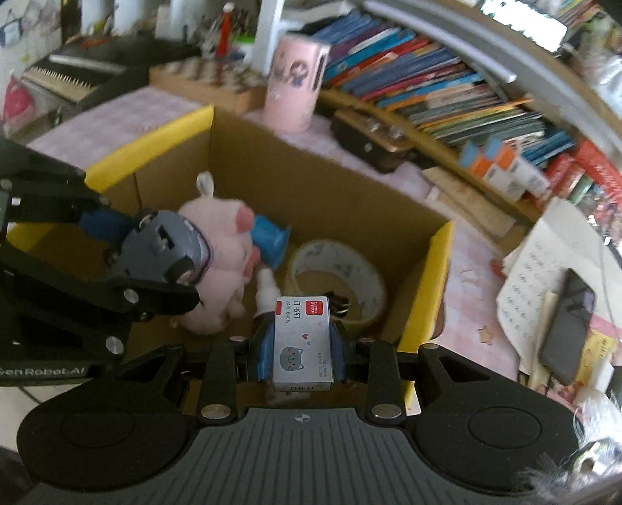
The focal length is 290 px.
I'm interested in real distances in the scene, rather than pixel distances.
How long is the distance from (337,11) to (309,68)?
0.666 feet

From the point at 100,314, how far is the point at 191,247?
0.196 feet

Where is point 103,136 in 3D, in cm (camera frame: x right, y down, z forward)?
(-31.8, -19.9, 36.5)

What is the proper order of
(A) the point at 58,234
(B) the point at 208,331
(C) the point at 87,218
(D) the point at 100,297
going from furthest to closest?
(B) the point at 208,331
(A) the point at 58,234
(C) the point at 87,218
(D) the point at 100,297

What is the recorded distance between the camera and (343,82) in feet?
1.746

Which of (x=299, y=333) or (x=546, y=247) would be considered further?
(x=546, y=247)

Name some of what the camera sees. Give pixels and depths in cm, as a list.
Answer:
- cardboard box (249, 155): 24.9 cm

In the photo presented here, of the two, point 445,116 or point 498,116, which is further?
point 445,116

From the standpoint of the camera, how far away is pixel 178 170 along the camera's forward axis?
0.244 metres

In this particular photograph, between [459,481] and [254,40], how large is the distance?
783 millimetres

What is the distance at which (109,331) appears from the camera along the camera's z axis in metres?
0.084

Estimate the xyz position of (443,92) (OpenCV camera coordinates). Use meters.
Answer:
(0.274, -0.317, 0.440)

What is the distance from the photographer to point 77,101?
421mm

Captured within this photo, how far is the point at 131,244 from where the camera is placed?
13.2cm

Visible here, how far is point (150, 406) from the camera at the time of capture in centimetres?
5.3

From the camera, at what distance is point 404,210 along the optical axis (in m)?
0.211

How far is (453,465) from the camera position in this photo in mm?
37

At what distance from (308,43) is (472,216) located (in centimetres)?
37.0
